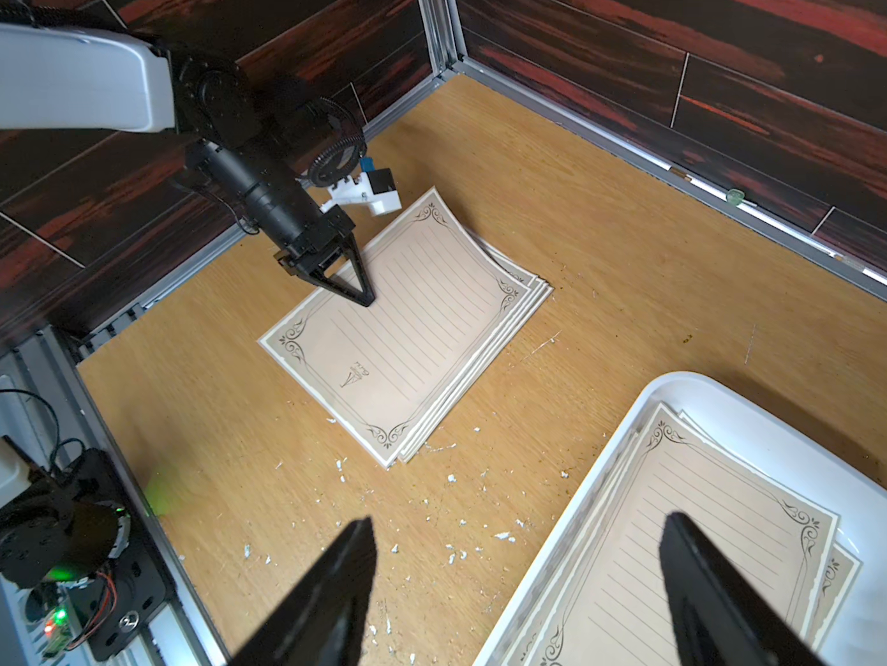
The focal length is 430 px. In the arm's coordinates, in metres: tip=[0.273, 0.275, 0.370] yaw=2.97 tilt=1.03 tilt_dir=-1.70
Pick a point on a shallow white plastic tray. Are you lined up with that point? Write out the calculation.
Shallow white plastic tray: pixel (879, 642)
Spot straight below the gripper: (536, 574)
Gap right in the picture ≈ 0.260 m
Gap up in the picture ≈ -0.039 m
Picture right, in the arm's axes = (cos(yaw), sin(yaw)) = (cos(2.97), sin(2.97)) = (-0.985, 0.171)
Picture up, in the arm's axes = (-sin(yaw), cos(yaw)) = (-0.171, -0.985)
Move = gap right × picture right + gap up × picture up = 0.260 × (-0.985, 0.171) + (-0.039) × (-0.171, -0.985) = (-0.249, 0.083) m
New position = tip + move = (0.273, 0.275) + (-0.249, 0.083) = (0.024, 0.358) m
Length of the move = √((-0.249)² + 0.083²) = 0.262 m
Lined up (within 0.02 m)? 0.262 ≥ 0.02, so no
